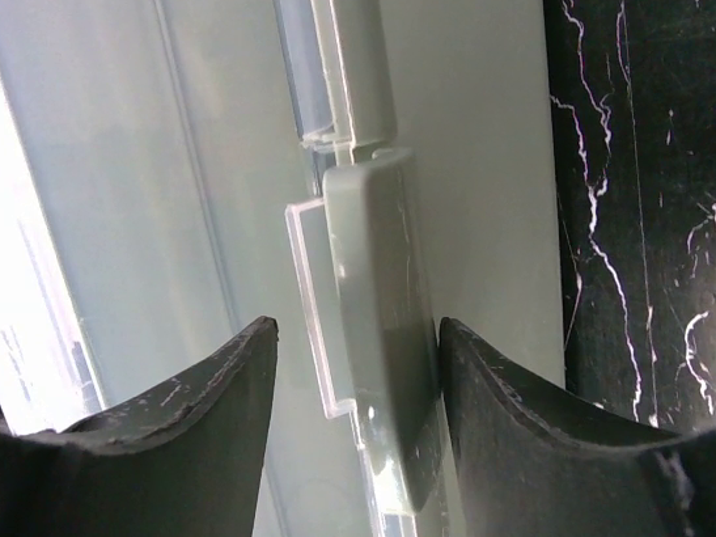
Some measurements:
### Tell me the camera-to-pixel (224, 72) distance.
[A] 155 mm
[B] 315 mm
A

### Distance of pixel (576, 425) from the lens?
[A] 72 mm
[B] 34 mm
A

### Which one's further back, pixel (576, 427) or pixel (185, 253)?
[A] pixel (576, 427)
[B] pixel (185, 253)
B

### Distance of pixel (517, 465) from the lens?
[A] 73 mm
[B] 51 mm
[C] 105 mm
A

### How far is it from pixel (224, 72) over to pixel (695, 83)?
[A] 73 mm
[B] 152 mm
B

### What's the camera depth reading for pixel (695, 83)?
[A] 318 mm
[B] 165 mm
B

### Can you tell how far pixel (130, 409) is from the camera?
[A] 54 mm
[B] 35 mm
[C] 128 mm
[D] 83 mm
D

